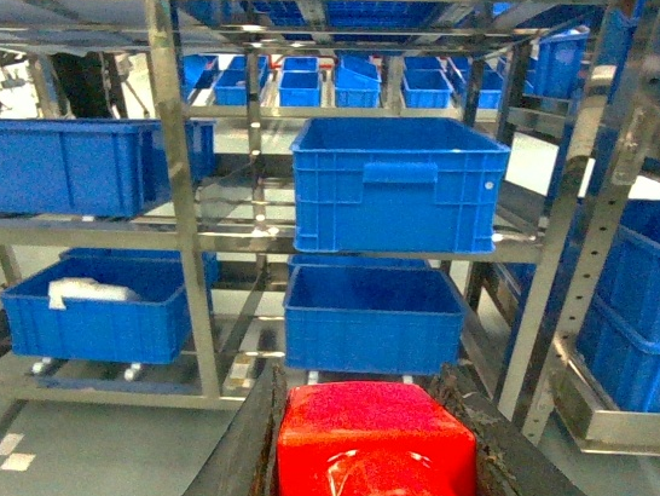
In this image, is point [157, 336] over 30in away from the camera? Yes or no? Yes
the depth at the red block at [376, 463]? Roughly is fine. 3in
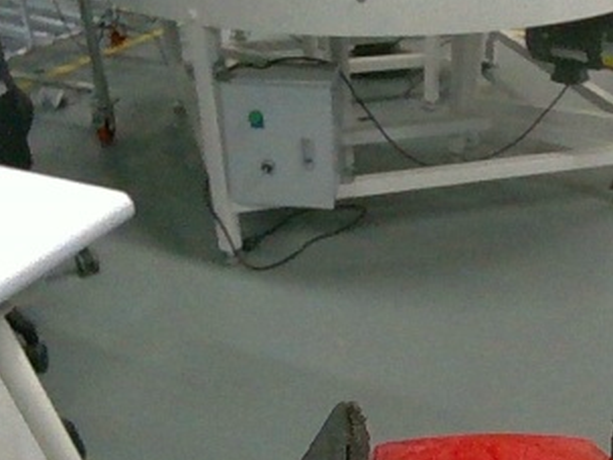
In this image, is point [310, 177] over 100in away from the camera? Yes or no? No
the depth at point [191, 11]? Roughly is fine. 70in
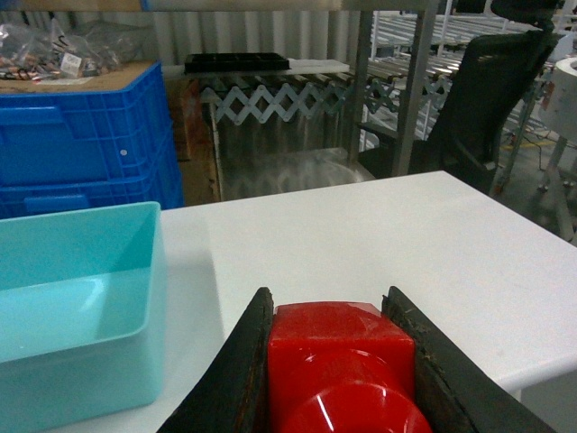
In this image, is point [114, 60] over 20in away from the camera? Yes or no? Yes
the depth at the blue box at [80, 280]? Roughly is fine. 19in
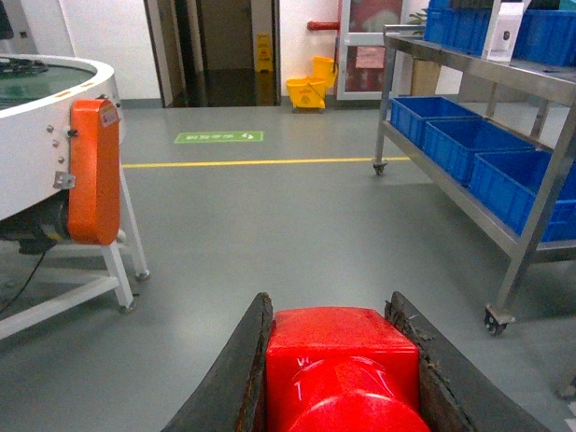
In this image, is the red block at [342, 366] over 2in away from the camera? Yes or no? Yes
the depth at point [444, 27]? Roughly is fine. 75in
